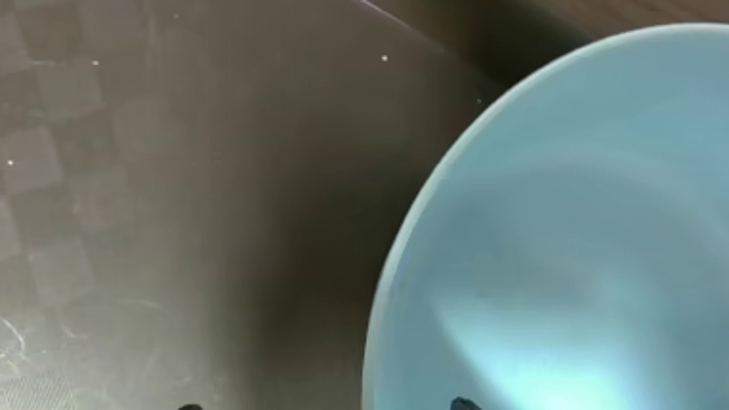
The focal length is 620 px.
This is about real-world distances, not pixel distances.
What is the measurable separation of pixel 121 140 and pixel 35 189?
0.021m

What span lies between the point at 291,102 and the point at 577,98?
2.41 inches

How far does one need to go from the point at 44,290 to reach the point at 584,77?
116 millimetres

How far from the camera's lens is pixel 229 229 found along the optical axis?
138 mm

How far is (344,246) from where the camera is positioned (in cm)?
14.3

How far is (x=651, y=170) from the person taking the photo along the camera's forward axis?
0.138 m

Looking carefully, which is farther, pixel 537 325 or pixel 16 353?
pixel 537 325

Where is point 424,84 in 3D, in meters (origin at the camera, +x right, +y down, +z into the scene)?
(0.014, -0.028, 0.150)

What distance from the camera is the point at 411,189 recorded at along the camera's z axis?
148 mm

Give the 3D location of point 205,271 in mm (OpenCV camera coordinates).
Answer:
(-36, 15, 136)

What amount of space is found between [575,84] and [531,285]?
0.164 feet

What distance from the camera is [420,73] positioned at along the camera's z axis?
0.491 ft

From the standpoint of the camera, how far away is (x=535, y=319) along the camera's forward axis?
5.75 inches

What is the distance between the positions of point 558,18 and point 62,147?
12.3 cm

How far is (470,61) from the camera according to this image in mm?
153

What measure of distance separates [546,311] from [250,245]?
70mm

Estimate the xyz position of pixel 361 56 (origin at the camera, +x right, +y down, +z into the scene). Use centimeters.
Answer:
(-0.1, -3.5, 14.7)

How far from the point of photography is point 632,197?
0.141 m

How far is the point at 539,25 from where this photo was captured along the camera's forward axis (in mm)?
158

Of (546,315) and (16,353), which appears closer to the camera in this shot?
(16,353)
